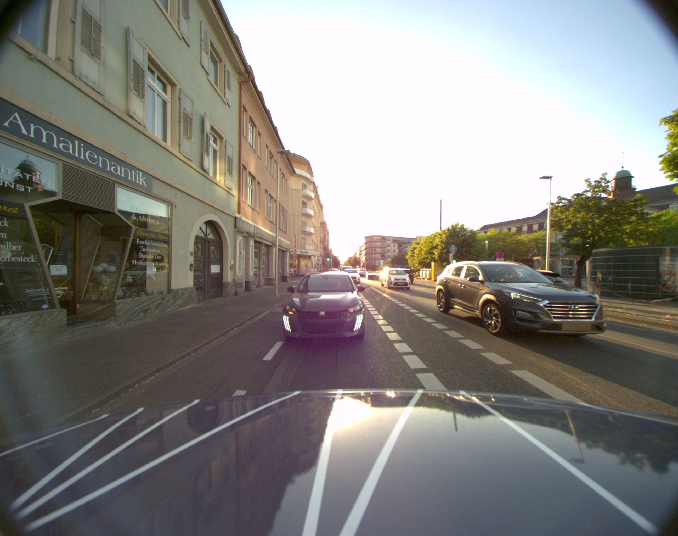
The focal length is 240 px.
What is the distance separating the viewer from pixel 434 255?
33563mm

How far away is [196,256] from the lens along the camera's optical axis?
9006 millimetres

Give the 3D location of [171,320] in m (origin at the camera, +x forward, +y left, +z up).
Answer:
(6.74, 4.79, -1.41)

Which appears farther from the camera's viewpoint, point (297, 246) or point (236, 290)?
point (297, 246)

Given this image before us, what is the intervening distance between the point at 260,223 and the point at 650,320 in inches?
691

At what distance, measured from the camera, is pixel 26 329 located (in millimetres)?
3863

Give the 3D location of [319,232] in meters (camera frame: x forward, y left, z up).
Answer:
(56.64, 4.95, 9.08)

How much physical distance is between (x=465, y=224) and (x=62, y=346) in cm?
3276

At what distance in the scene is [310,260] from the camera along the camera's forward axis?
42.7 meters

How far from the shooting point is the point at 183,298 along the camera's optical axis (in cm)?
782

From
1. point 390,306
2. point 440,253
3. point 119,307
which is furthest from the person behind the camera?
point 440,253

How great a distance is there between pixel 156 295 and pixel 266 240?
9.27 m

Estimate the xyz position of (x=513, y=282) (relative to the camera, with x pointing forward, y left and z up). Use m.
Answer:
(6.38, -4.63, -0.31)

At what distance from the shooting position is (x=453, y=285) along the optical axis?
7094 millimetres

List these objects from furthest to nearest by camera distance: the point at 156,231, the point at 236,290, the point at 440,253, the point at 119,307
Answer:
the point at 440,253 → the point at 236,290 → the point at 156,231 → the point at 119,307

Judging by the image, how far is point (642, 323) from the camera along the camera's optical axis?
7.40 metres

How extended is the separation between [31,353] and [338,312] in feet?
16.8

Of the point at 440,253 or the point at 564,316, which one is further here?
the point at 440,253

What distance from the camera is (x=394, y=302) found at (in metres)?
11.1

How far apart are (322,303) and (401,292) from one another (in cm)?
1167

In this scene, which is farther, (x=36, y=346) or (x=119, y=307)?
(x=119, y=307)

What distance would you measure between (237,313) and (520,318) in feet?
25.4

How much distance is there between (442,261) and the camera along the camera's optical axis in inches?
1218
